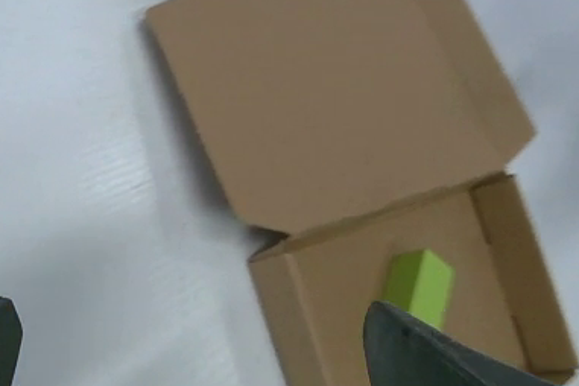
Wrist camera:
<question>Answer down or up: on screen, which way is the small yellow-green block @ (418, 284) from the box @ (357, 113)?</question>
<answer>Down</answer>
<question>Is the box @ (357, 113) currently positioned left of the claw?</question>
<answer>No</answer>
<question>is the small yellow-green block @ (418, 284) right of my fingertips?</question>
<answer>Yes</answer>
